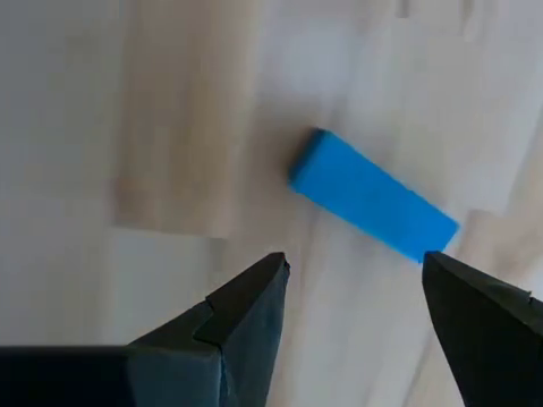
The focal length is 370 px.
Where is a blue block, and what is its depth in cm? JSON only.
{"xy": [345, 183], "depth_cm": 14.7}
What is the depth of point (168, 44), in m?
0.126
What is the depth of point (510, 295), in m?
0.076
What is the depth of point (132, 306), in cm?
14.9
